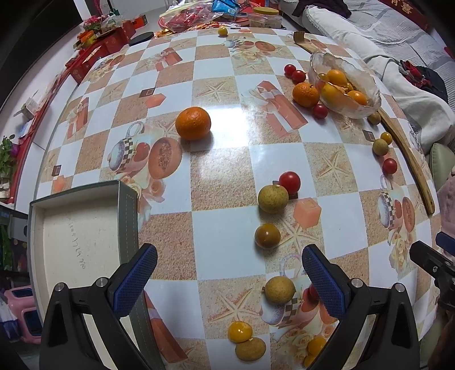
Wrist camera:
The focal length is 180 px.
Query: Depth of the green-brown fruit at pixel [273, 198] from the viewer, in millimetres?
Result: About 143 millimetres.
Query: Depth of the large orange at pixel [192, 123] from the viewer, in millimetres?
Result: About 162 millimetres.
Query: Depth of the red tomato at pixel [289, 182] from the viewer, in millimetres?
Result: About 153 millimetres.
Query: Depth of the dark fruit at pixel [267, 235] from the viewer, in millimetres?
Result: About 139 millimetres.
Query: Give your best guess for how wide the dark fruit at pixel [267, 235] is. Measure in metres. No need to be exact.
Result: About 0.02 metres.
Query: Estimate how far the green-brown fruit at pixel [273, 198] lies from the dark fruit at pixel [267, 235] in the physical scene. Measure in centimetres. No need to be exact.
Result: About 3 centimetres.
